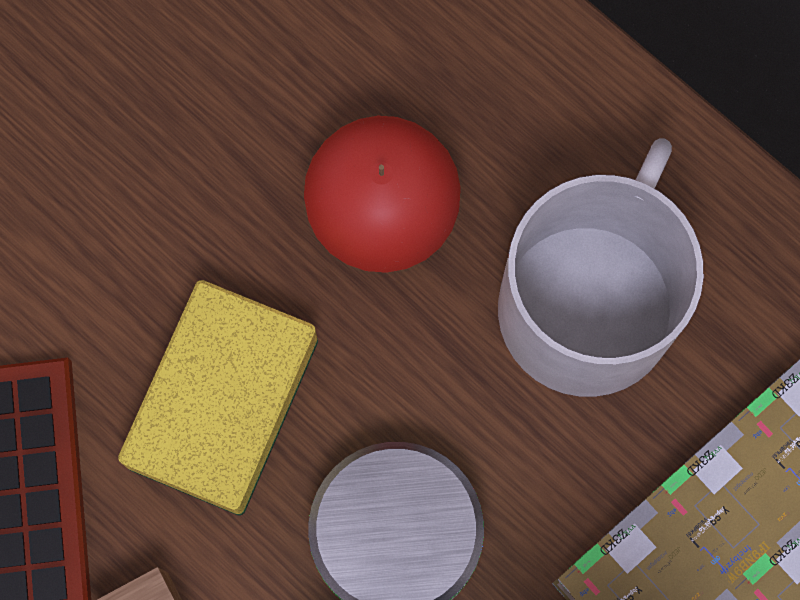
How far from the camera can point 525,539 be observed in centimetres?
86.9

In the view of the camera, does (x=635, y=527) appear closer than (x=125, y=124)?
Yes

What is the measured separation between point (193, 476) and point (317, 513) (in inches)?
2.49

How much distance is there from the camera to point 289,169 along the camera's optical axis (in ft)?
2.993

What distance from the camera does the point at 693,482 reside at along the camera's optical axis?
843 millimetres

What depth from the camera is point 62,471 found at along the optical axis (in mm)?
863

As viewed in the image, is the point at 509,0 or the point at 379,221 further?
the point at 509,0

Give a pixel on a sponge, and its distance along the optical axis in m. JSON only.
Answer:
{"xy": [219, 397], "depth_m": 0.852}

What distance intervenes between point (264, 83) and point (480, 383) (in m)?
0.197

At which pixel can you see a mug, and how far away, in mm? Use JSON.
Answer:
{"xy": [600, 281], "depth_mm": 895}

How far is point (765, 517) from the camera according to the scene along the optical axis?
2.754ft

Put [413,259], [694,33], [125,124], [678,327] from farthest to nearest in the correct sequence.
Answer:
[694,33] > [125,124] > [413,259] > [678,327]

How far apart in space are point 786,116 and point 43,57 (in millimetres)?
727

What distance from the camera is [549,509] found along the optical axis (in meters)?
0.873

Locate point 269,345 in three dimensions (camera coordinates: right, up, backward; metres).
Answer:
(-0.064, -0.022, -0.858)

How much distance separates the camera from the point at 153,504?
0.873 m

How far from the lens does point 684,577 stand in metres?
0.833

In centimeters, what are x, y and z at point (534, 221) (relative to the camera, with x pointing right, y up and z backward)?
(6.5, 3.8, -83.7)

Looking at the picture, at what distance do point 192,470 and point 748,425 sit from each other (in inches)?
10.72
